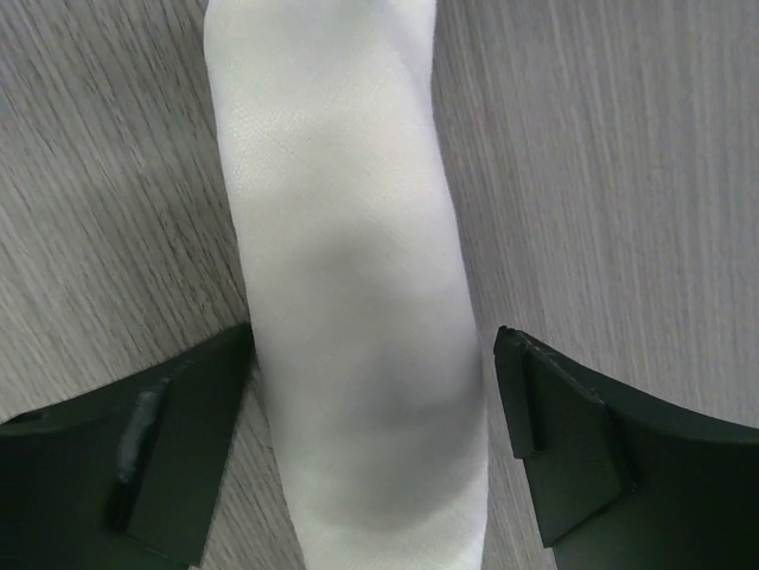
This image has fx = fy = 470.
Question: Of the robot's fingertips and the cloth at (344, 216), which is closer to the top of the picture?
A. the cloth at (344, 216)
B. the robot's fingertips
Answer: A

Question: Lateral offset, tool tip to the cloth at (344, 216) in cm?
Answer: 0.6 cm to the left

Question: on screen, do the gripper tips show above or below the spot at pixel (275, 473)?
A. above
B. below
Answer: A

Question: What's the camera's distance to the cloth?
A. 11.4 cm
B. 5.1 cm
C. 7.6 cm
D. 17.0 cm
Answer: A

